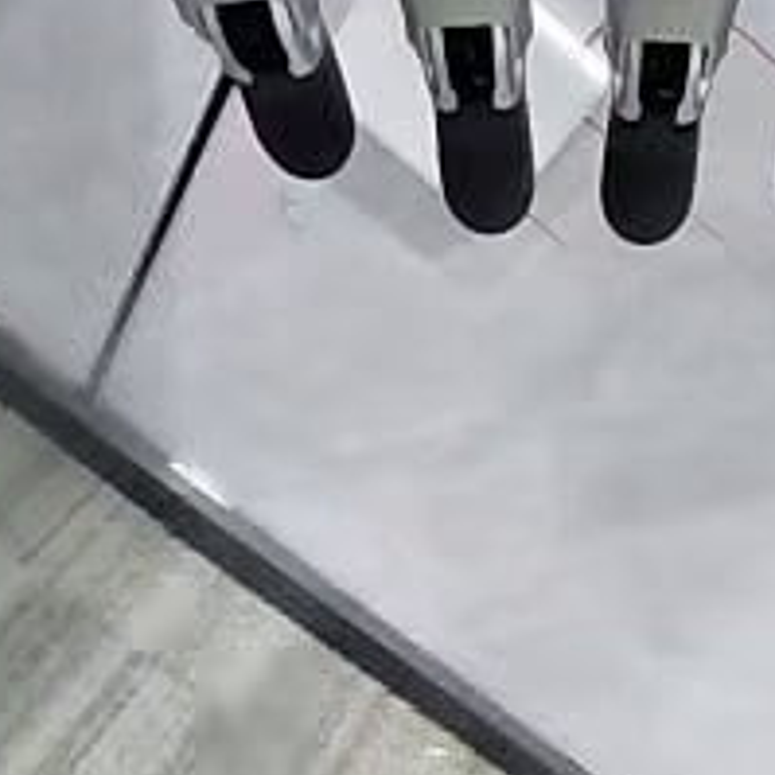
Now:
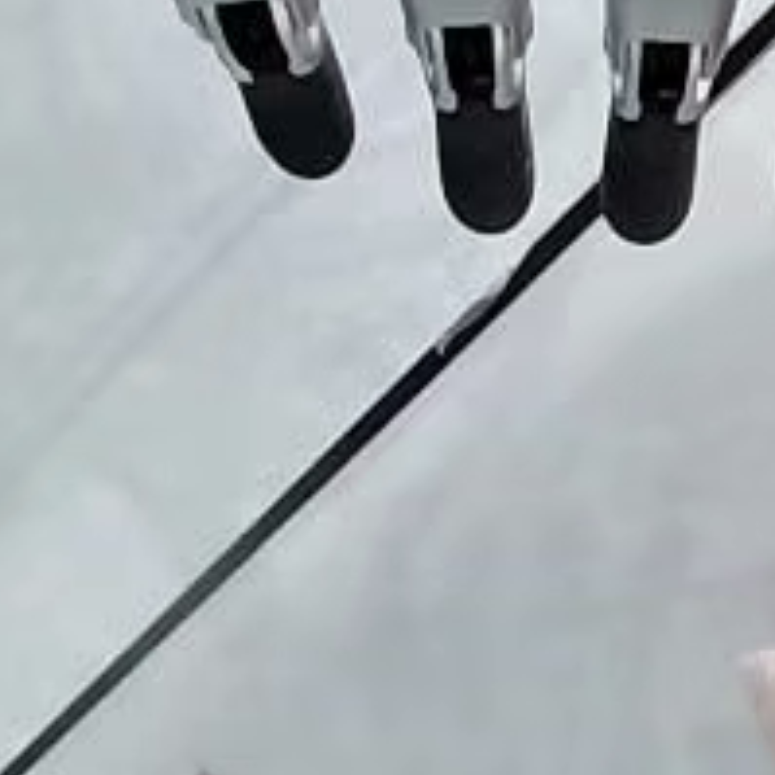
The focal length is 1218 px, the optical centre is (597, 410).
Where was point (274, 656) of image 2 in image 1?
out of view
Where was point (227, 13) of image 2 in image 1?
on the gripper
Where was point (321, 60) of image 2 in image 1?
on the gripper
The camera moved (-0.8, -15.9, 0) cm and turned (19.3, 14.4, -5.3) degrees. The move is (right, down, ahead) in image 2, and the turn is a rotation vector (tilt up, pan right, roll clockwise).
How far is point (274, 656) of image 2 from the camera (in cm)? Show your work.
Same point in image 1: out of view, so can't triangulate
Depth: about 35.8 cm
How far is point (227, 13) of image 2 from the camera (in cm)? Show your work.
Same point in image 1: it moves with the camera, so can't triangulate
Depth: about 12.4 cm
